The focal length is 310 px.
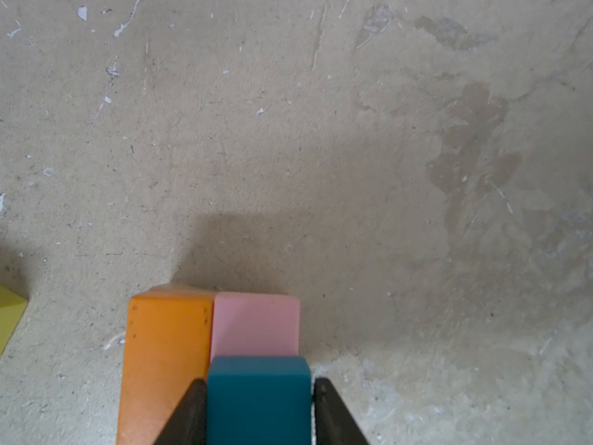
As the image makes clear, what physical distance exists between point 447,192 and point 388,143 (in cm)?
3.7

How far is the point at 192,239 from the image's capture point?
14.8cm

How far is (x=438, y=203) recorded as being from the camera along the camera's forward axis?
0.17 metres

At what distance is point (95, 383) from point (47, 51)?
0.16 m

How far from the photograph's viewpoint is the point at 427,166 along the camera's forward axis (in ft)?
0.55

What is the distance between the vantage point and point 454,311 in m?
0.16

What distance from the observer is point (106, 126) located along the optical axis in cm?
14.8

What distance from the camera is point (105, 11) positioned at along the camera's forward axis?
0.15m

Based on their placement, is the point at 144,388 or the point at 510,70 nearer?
the point at 144,388

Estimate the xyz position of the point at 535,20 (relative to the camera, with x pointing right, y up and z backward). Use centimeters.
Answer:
(12.6, 10.2, -18.4)

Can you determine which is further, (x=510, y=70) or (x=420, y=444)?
(x=510, y=70)

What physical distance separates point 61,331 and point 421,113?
204mm

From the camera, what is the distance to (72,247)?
140 mm

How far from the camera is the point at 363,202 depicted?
6.33 inches

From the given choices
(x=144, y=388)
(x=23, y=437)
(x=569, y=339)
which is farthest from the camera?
(x=569, y=339)

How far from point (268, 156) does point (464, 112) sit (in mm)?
104

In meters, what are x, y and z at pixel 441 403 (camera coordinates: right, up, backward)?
(0.066, -0.079, -0.156)

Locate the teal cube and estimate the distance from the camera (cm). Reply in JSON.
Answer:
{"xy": [258, 420], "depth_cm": 8.8}

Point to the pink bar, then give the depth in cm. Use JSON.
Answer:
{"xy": [256, 324], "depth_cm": 10.5}
